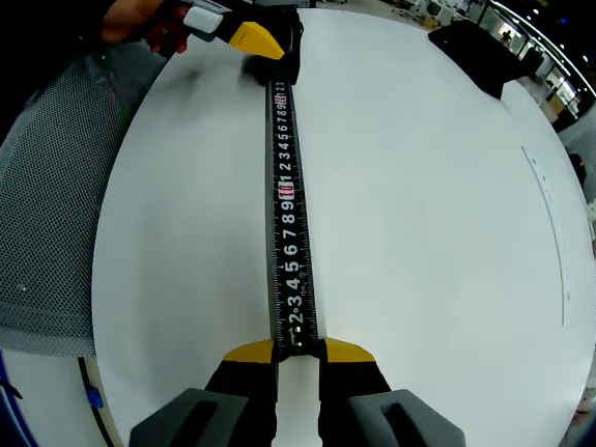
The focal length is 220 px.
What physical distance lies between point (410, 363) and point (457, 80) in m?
0.393

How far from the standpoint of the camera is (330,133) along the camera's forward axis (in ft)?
0.574

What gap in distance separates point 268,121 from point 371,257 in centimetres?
13.8

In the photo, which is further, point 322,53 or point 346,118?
point 322,53

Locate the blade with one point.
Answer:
(289, 228)

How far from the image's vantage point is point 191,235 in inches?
5.72

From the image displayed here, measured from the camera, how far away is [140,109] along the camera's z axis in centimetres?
19.5

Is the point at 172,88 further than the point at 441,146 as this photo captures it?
Yes

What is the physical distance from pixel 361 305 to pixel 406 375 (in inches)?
2.72

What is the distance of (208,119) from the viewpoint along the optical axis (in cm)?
18.1

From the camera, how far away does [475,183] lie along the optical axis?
16.6cm

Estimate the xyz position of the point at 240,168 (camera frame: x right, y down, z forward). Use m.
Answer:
(-0.044, -0.043, 0.163)

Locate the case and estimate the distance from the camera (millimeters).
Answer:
(279, 68), 187 millimeters

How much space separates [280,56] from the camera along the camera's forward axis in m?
0.157

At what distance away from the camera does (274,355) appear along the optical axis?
3.45 inches

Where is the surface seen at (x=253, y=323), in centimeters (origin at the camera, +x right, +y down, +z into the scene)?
(-2.9, 6.4, 12.8)

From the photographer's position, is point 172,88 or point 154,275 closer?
point 154,275

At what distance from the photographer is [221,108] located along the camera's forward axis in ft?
0.609
